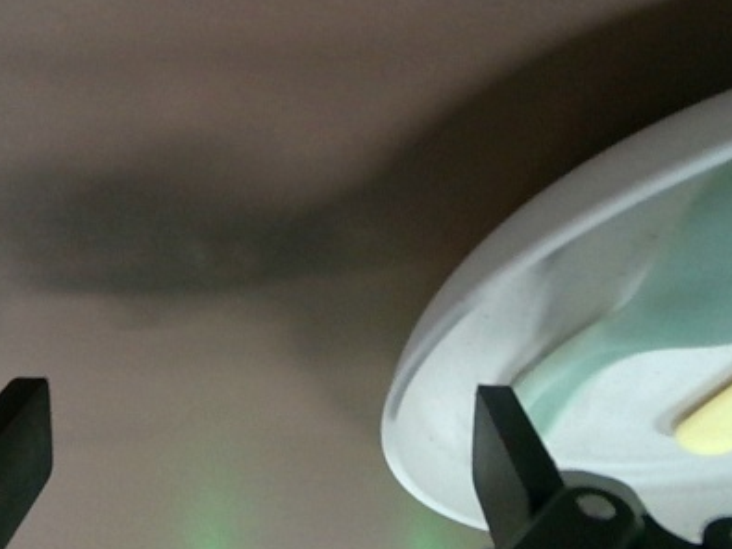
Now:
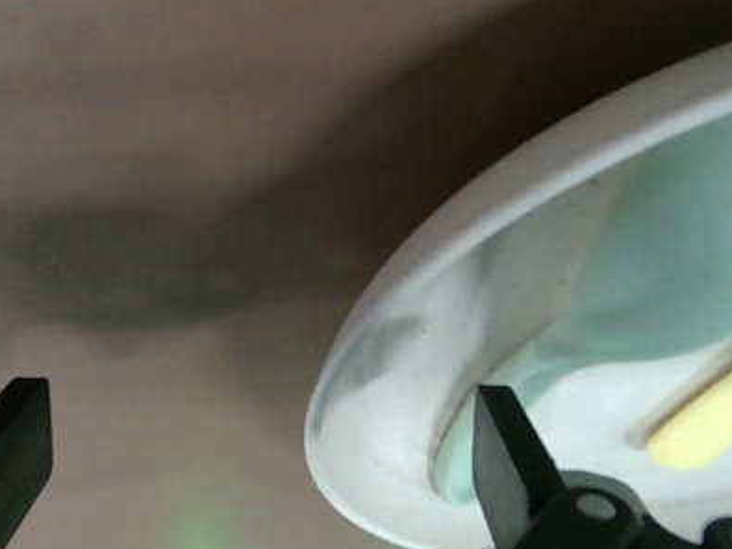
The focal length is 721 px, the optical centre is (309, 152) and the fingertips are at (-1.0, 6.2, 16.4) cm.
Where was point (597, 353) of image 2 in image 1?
[644, 342]
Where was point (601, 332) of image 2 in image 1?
[656, 322]
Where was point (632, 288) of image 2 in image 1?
[693, 283]
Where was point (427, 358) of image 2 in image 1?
[485, 341]
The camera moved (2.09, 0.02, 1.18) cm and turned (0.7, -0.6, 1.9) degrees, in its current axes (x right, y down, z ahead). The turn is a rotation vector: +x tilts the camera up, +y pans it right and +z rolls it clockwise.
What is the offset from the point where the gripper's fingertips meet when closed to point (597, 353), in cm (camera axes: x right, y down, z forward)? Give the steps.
In image 1: (644, 342)
Lens distortion: small
Without the rotation = (644, 342) rotated by (-0.7, 0.6, -1.9) degrees = (661, 341)
Shift in x = 661 − 597 = 64 px
Pixels from centre = 661 − 309 = 352 px
Depth = (focal length × move right − pixels from centre × move ahead) / shift = (721 × 2.09 − 352 × 1.18) / 64 = (1506.89 − 415.36) / 64 = 1091.53 / 64 = 17.1 cm
Right of the camera = (x − centre x) × depth / focal length = (597 − 309) × 17.1 / 721 = 6.8 cm
Down from the camera = (y − centre y) × depth / focal length = (353 − 152) × 17.1 / 721 = 4.8 cm
From the fingertips = (right, down, depth) − fingertips = (6.8, 4.8, 17.1) − (-1.0, 6.2, 16.4) = (7.8, -1.4, 0.7) cm
Between the fingers? no
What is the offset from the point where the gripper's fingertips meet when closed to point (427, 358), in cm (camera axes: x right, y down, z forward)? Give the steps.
In image 1: (485, 341)
Lens distortion: small
Without the rotation = (485, 341) rotated by (-0.7, 0.6, -1.9) degrees = (500, 345)
Shift in x = 500 − 427 = 73 px
Pixels from centre = 500 − 309 = 191 px
Depth = (focal length × move right − pixels from centre × move ahead) / shift = (721 × 2.09 − 191 × 1.18) / 73 = (1506.89 − 225.38) / 73 = 1281.51 / 73 = 17.6 cm
Right of the camera = (x − centre x) × depth / focal length = (427 − 309) × 17.6 / 721 = 2.9 cm
Down from the camera = (y − centre y) × depth / focal length = (358 − 152) × 17.6 / 721 = 5.0 cm
From the fingertips = (right, down, depth) − fingertips = (2.9, 5.0, 17.6) − (-1.0, 6.2, 16.4) = (3.9, -1.2, 1.2) cm
Between the fingers? maybe
